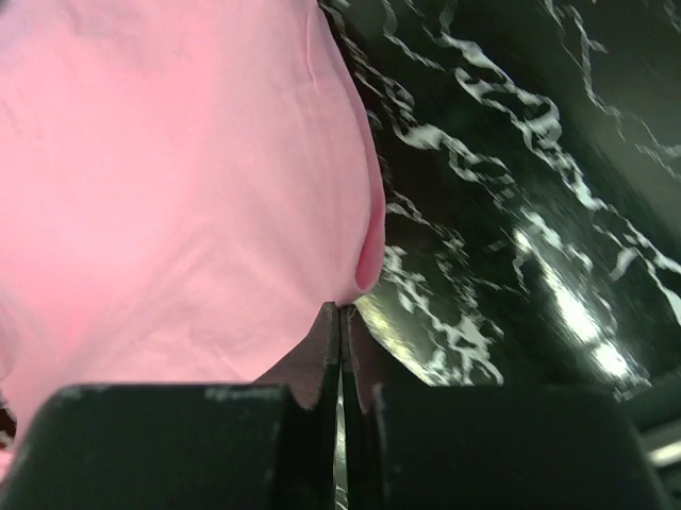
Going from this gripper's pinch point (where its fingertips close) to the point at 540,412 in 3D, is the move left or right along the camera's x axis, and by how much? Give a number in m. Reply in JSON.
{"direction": "right", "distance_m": 0.017}

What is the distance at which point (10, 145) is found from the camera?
0.395m

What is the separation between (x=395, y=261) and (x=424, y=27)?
17.0 centimetres

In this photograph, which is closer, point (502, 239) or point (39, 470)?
point (39, 470)

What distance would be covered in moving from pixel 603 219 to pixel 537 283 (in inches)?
2.34

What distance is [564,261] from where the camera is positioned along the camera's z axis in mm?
286

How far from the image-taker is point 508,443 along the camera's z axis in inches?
1.24

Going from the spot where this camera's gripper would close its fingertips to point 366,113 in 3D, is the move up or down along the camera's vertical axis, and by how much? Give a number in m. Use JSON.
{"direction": "up", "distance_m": 0.130}

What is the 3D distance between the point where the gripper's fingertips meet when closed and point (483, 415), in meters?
0.117

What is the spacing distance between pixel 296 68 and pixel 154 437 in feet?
0.948

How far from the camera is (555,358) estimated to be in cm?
30.0

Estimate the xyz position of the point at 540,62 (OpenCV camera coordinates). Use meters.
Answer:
(0.127, -0.129, 0.269)

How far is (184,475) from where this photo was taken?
3.0 cm

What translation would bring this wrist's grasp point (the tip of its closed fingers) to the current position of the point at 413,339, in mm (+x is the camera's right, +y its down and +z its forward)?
(57, 45, 186)

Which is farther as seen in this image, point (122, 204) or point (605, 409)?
point (122, 204)

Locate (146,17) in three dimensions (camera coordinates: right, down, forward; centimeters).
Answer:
(-15.7, -19.2, 32.6)

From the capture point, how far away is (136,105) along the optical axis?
0.344m

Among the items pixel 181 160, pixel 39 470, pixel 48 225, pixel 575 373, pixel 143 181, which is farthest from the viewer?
pixel 48 225

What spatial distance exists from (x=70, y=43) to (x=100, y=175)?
11.3 cm

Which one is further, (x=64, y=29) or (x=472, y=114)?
(x=64, y=29)

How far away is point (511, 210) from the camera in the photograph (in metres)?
0.292

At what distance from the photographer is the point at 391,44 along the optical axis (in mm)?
299

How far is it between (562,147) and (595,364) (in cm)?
15.4

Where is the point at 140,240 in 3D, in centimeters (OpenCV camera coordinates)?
(-17.5, -1.6, 35.6)

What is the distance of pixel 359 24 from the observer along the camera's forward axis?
0.996 ft

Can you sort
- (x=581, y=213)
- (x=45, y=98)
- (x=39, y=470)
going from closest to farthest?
(x=39, y=470), (x=581, y=213), (x=45, y=98)

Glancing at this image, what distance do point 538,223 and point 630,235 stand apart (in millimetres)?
56
